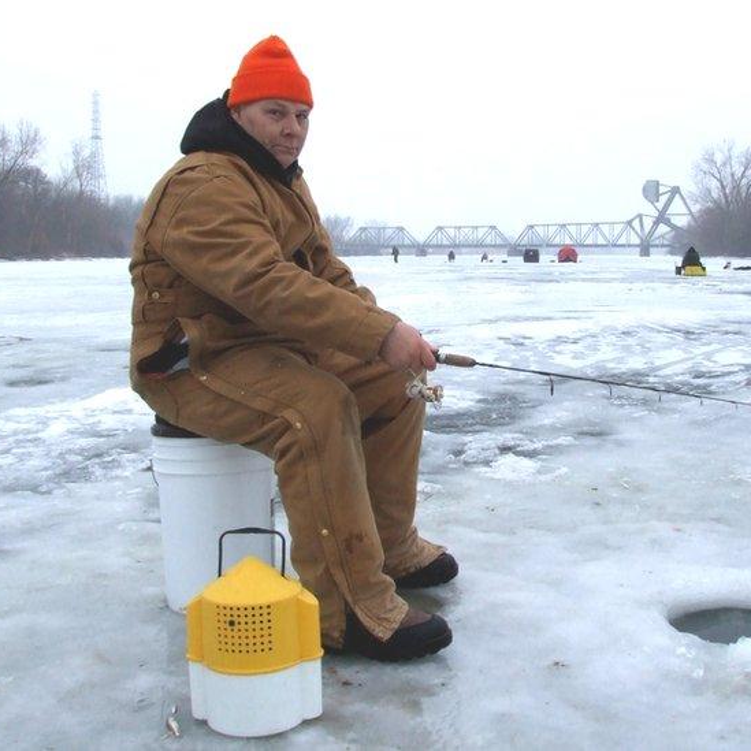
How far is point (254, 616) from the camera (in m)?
2.039
